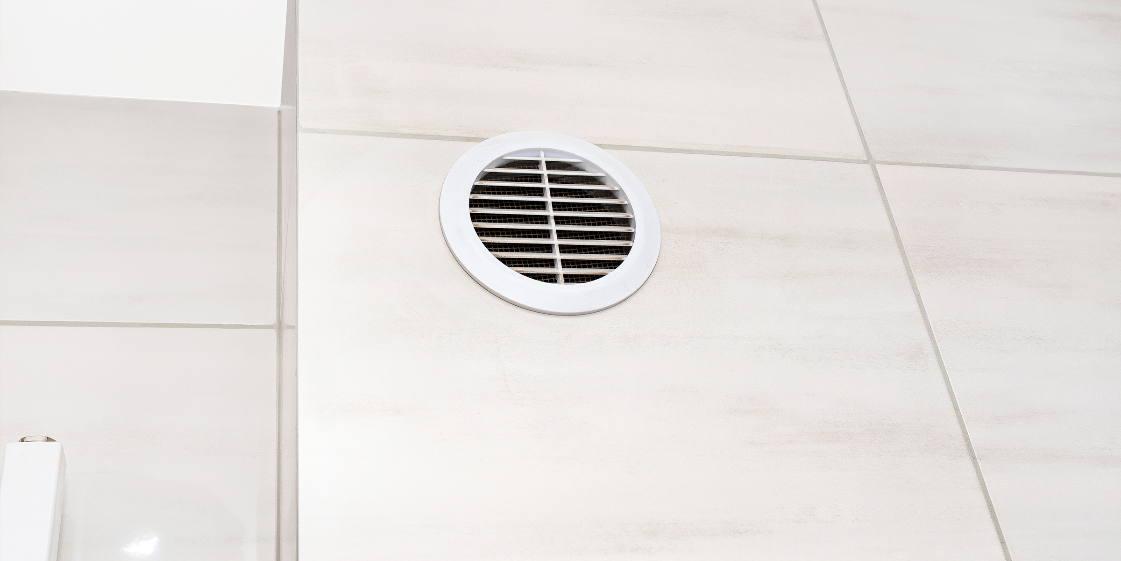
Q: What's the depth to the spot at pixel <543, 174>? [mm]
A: approximately 711 mm
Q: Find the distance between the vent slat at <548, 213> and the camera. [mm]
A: approximately 696 mm
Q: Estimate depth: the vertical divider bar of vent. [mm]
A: approximately 698 mm
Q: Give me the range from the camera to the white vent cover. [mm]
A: approximately 698 mm
